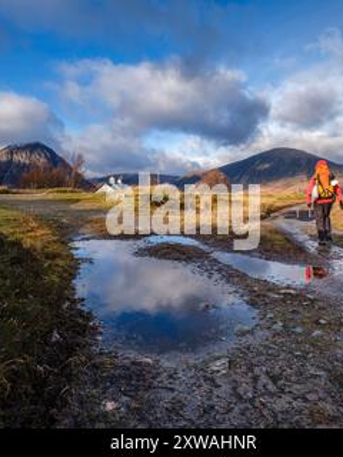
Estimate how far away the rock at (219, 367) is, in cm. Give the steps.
Edge pixels: (208, 371), (229, 363)
Actual size ≈ 32.4 cm
Size in pixels = sqrt((229 - 208)^2 + (371 - 363)^2) = 22 px
Focal length ≈ 370 px
Distance = focal length * actual size / size in pixels = 370 * 32.4 / 22 = 544.9 cm
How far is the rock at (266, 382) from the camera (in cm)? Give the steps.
Edge pixels: (259, 375), (275, 392)
Actual size ≈ 30.3 cm
Size in pixels = sqrt((275 - 259)^2 + (392 - 375)^2) = 23 px
Distance = focal length * actual size / size in pixels = 370 * 30.3 / 23 = 487.4 cm
